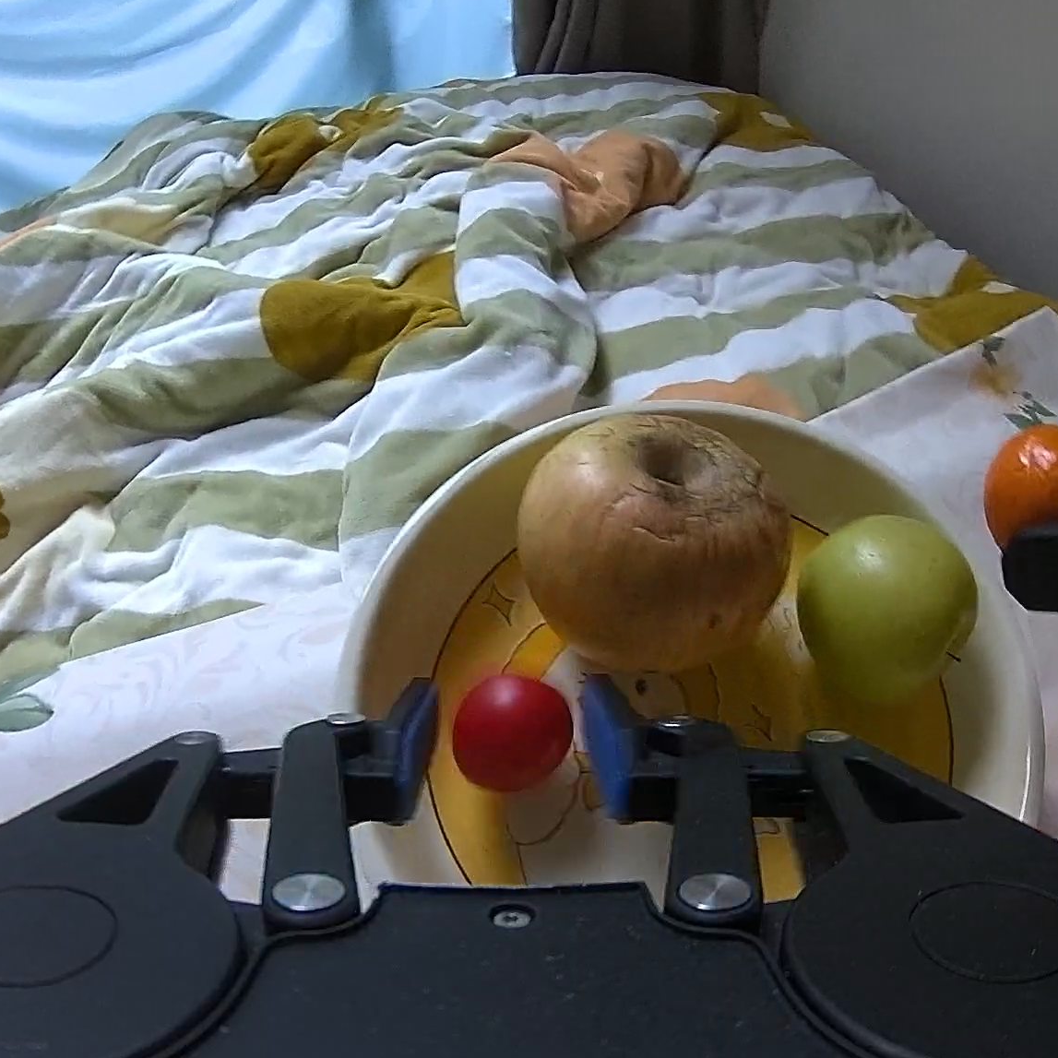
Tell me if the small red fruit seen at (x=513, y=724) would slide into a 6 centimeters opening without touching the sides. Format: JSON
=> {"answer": true}
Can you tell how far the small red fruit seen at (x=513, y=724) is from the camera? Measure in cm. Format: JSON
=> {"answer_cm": 16.3}
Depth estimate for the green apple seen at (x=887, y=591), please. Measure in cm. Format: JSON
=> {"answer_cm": 15.5}
